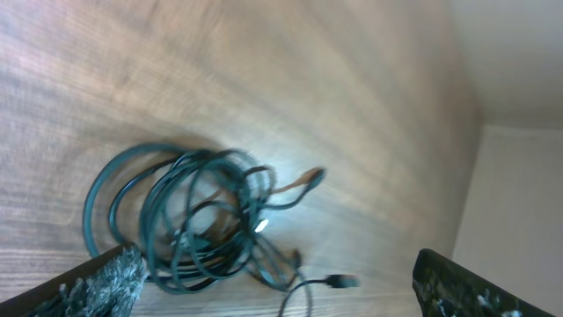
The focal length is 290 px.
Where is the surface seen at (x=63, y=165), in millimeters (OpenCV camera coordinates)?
(-119, 4, 153)

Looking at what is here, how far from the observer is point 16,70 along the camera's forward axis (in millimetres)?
135

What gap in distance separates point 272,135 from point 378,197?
240 millimetres

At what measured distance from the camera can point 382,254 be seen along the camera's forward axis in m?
0.47

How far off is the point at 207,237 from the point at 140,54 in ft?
0.45

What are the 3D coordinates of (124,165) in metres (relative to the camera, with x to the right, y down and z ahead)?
(-0.097, 0.004, 0.175)

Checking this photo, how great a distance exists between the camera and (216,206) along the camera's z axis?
22.6cm

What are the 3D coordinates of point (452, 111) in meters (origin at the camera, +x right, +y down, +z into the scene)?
(0.372, -0.105, 0.619)

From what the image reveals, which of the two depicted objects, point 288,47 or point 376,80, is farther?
point 376,80

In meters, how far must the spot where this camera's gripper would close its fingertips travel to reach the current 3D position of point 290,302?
0.25

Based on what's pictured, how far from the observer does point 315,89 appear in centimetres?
29.0

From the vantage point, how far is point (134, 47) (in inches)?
6.66

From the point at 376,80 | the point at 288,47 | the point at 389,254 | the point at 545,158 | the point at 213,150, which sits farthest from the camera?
the point at 545,158

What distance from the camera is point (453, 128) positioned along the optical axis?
0.64 metres

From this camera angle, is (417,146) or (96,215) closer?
(96,215)

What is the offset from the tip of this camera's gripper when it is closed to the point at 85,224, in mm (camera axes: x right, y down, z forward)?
(-112, 4, 67)

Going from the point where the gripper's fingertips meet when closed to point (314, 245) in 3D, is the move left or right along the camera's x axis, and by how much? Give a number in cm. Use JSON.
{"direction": "right", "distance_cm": 3.8}

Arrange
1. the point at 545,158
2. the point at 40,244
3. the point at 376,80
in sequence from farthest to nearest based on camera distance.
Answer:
1. the point at 545,158
2. the point at 376,80
3. the point at 40,244

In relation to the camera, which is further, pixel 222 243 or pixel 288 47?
pixel 288 47

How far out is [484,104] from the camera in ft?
2.52

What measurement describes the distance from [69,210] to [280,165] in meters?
0.16

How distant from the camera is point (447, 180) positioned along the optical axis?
2.193 feet

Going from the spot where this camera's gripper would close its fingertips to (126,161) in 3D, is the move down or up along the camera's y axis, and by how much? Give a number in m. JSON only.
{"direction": "up", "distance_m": 0.032}

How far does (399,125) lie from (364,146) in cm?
10.6

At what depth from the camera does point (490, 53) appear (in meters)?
0.58

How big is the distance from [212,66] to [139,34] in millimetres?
51
